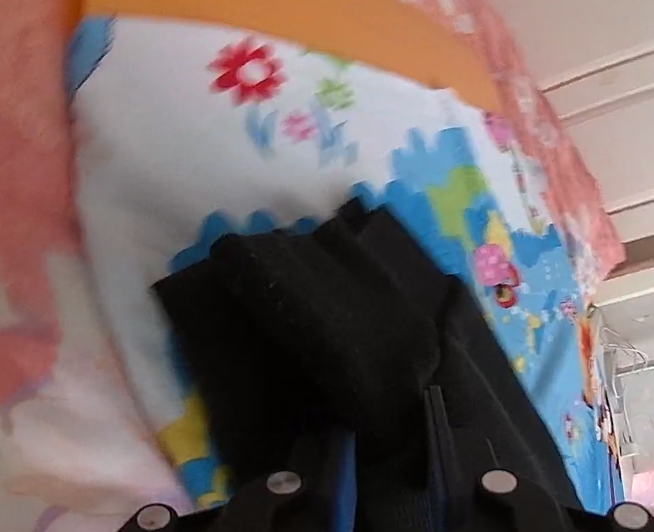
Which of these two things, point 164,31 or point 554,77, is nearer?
point 164,31

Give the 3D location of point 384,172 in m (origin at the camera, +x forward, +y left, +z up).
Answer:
(0.274, -0.036, 0.061)

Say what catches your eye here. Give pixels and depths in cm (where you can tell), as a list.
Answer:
- cartoon-print blanket [230,150]: 18.6 cm
- white headboard [641,46]: 66.4 cm
- black pants [313,325]

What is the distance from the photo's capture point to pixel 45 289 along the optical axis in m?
0.120

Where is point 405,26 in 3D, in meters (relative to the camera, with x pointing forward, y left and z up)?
(0.389, -0.070, 0.246)

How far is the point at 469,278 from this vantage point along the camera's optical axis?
0.326 meters

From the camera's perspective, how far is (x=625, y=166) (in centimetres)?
74.9

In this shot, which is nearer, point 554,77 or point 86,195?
point 86,195

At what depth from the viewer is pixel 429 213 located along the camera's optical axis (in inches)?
11.99

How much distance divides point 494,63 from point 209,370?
70.4cm

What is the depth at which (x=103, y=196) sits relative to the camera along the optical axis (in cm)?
14.0

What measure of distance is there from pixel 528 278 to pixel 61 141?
0.455m

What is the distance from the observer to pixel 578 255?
1.930 ft

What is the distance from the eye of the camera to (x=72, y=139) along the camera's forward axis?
0.445 feet

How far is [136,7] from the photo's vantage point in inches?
6.45

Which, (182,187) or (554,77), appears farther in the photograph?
(554,77)

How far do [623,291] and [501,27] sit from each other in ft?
2.073

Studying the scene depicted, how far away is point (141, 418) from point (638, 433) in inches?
46.69
